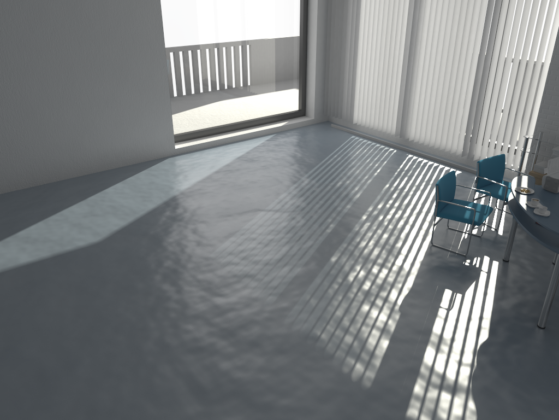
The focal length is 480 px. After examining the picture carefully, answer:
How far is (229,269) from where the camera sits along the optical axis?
191 inches

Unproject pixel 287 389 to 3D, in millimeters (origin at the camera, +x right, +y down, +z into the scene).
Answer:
(56, 1274, 3450)

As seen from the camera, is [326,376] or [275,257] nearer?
[326,376]

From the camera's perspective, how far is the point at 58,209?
6095 millimetres

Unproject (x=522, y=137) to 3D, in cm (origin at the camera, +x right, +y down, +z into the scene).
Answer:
(331, -99, 659)

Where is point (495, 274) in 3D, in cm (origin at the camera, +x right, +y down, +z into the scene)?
(213, 64, 476)

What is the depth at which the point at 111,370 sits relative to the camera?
3617 mm

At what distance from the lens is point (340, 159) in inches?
304

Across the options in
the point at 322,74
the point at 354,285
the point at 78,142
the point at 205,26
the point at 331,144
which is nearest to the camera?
the point at 354,285

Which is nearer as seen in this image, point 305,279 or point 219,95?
point 305,279

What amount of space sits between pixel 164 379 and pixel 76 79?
15.5 feet

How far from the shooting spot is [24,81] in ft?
20.5

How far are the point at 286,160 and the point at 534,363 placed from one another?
4826 millimetres

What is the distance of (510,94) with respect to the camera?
6.58 metres

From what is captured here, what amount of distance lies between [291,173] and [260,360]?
3.88 meters

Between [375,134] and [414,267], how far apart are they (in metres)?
4.44

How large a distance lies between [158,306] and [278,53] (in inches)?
236

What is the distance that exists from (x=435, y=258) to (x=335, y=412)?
233cm

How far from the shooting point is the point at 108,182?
6.89 m

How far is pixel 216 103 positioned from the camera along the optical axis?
8455 millimetres

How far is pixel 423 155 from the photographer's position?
307 inches

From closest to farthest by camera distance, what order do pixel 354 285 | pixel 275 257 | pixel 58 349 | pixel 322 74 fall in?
pixel 58 349 < pixel 354 285 < pixel 275 257 < pixel 322 74

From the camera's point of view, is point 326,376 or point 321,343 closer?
point 326,376
